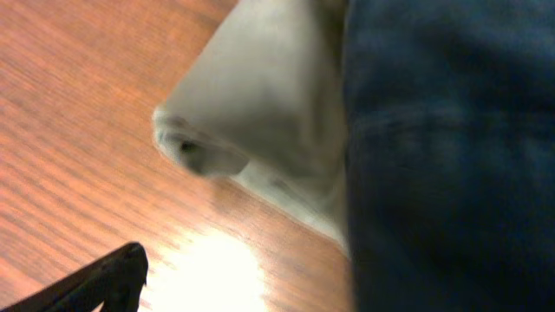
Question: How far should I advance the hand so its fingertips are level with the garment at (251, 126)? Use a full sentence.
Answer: Projected onto the approach axis, the distance from the fingertips to the garment at (251, 126) comes to 5 centimeters.

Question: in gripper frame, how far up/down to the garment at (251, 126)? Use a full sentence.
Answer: The up/down move of the end effector in its own frame that lines it up with the garment at (251, 126) is 3 centimeters up.

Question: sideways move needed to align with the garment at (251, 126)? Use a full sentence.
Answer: Centering the tool tip on the garment at (251, 126) calls for a sideways translation of 1 centimeter left.

